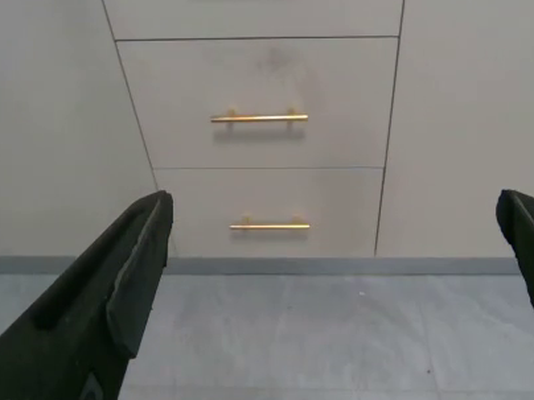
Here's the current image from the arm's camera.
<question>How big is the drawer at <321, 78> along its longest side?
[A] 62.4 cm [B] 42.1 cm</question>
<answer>[B] 42.1 cm</answer>
